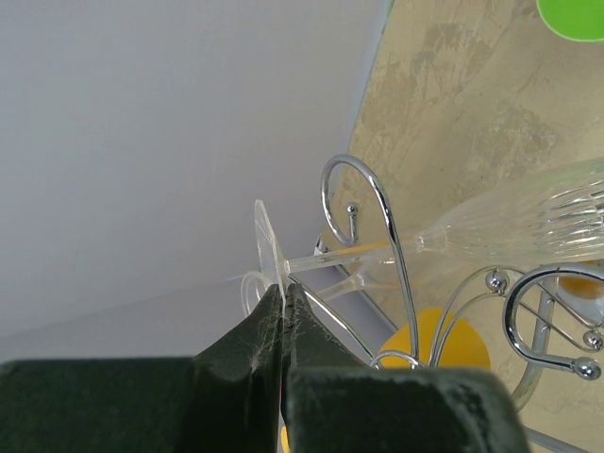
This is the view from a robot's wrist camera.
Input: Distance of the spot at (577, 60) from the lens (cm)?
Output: 35.9
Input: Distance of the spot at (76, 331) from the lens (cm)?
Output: 56.9
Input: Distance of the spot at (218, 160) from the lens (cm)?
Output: 55.9
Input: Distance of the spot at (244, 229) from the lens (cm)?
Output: 67.6
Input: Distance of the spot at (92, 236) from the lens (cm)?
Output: 52.4
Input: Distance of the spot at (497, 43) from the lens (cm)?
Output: 41.6
